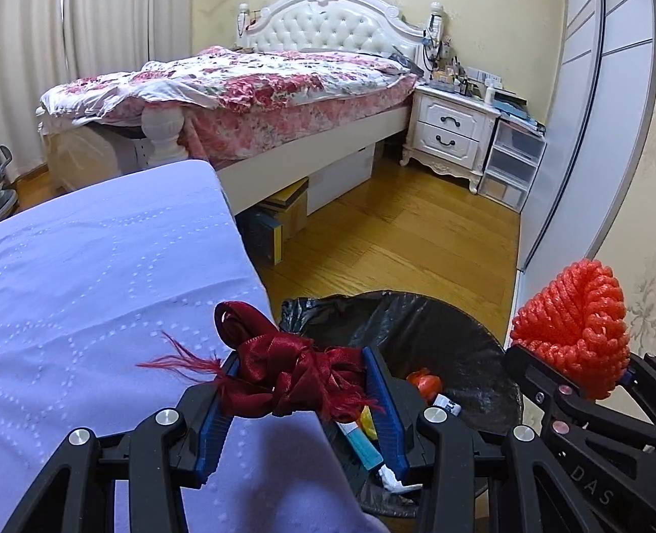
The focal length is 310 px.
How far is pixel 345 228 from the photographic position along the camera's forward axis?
1339mm

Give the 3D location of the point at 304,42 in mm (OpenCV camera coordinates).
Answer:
(-148, -1888, 2115)

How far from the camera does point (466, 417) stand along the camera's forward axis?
0.318m

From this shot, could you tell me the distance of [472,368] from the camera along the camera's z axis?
1.146 ft

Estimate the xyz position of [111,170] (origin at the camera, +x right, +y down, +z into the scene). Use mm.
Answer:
(-674, -315, 774)

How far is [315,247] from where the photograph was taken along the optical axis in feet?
4.015

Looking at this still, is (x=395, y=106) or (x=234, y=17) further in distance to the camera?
(x=234, y=17)

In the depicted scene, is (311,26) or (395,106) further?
(311,26)

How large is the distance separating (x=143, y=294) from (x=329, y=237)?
1.108m

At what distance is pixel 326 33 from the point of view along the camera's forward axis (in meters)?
1.985

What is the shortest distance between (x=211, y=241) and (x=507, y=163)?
195.3cm

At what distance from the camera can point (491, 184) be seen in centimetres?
174.1

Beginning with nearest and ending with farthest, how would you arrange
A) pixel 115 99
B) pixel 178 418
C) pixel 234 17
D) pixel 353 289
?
pixel 178 418, pixel 115 99, pixel 353 289, pixel 234 17

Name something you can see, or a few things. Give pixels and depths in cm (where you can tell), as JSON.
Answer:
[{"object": "floral quilt", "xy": [259, 87], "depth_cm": 72.8}, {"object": "crumpled dark red ribbon", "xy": [294, 371], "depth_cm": 10.4}, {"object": "bin", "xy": [426, 335], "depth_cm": 38.4}, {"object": "white nightstand", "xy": [451, 132], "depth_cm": 167.1}, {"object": "foam net", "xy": [573, 330]}, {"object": "purple-covered table", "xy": [46, 305], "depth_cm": 16.7}]

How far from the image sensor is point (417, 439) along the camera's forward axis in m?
0.071

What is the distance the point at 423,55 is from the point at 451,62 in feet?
0.663

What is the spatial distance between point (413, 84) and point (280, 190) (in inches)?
48.09

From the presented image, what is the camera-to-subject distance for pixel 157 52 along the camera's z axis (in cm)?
219.3
